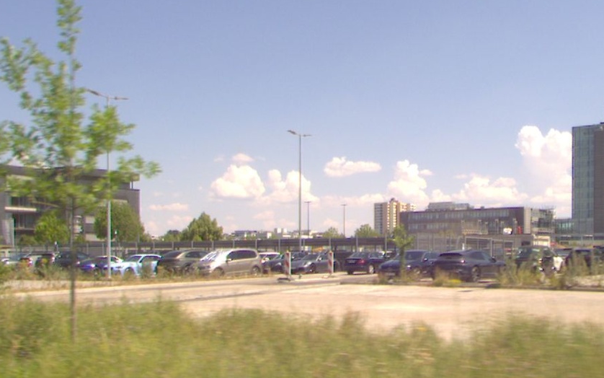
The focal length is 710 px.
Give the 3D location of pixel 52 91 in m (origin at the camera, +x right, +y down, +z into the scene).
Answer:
(-3.04, -1.12, 9.44)

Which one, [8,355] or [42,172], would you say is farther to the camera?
[42,172]

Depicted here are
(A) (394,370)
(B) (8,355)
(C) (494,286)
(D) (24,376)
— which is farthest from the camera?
(C) (494,286)

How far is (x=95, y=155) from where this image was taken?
9.57 metres

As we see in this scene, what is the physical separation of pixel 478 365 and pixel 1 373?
530 cm

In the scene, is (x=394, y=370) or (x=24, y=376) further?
(x=24, y=376)

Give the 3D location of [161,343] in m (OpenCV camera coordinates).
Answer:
(-1.91, 2.04, 9.92)

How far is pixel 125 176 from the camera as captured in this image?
9482mm

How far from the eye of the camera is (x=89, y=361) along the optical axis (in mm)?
8185

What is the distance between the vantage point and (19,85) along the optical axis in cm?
946

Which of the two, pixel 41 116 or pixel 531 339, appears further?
pixel 41 116

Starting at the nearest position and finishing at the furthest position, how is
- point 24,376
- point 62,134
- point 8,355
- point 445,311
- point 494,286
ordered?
point 24,376 → point 8,355 → point 62,134 → point 445,311 → point 494,286

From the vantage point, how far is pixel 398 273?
30572 millimetres

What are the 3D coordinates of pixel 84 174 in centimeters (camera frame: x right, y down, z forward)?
(-272, -14, 953)

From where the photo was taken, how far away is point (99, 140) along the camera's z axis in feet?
31.3

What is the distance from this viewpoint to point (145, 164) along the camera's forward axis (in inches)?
365

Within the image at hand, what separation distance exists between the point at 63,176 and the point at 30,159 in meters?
0.48

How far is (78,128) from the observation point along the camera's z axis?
1036 centimetres

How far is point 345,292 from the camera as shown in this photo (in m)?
25.4

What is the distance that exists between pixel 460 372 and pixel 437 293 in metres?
17.0

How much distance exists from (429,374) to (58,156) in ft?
20.0

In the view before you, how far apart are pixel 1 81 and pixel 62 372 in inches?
144

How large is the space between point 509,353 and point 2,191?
6.44 meters
